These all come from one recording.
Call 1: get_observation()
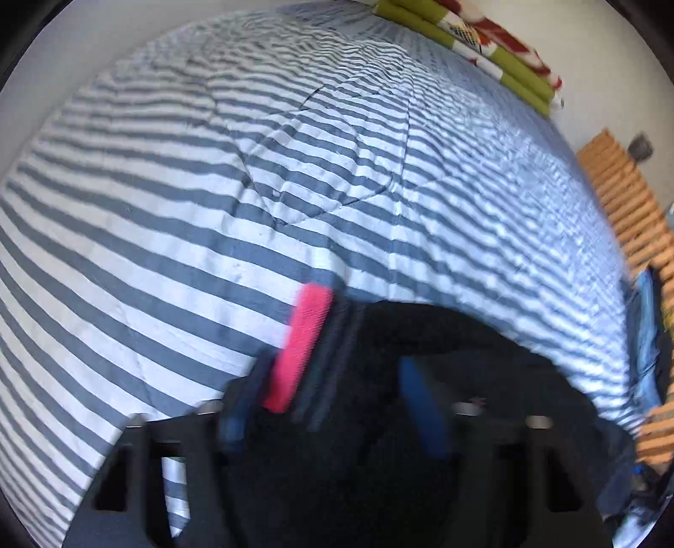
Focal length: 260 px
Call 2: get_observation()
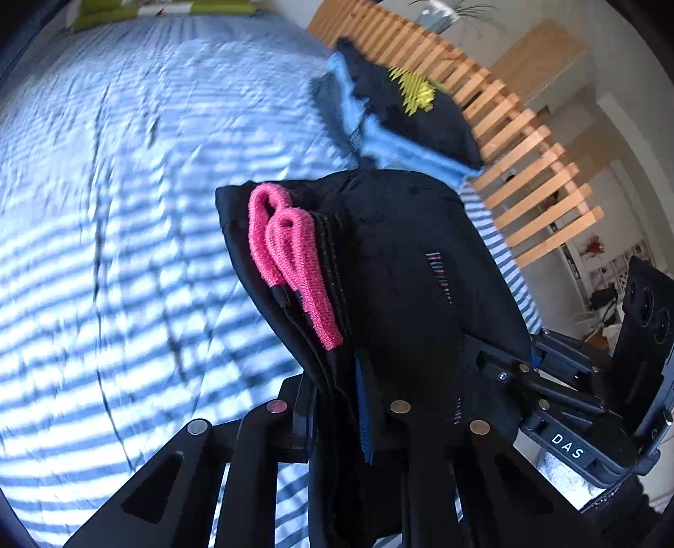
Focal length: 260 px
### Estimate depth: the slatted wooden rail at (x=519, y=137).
approx. 509 millimeters

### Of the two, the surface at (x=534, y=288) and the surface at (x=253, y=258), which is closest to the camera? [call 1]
the surface at (x=253, y=258)

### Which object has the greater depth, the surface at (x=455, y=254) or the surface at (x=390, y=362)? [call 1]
the surface at (x=455, y=254)

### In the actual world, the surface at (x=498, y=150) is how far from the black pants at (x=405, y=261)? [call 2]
approx. 659 millimeters

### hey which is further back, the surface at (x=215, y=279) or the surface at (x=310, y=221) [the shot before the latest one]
the surface at (x=310, y=221)

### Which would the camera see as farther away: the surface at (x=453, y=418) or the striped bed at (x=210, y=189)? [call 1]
the striped bed at (x=210, y=189)

